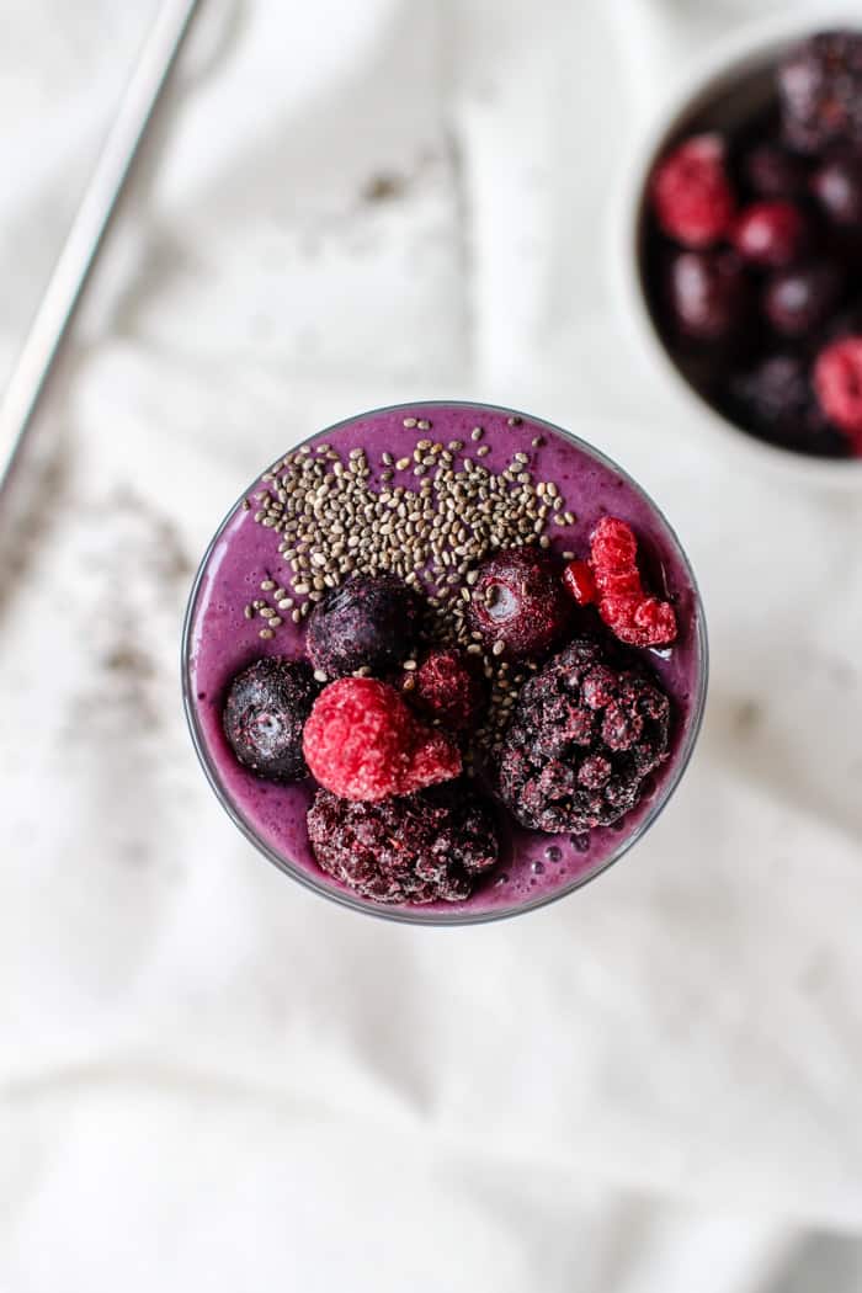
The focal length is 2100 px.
- est. length of the frozen blueberry at column 270, row 717: 17 millimetres
- the pink raspberry at column 373, row 743 width across: 16 millimetres
- the purple smoothie - width: 76 millimetres
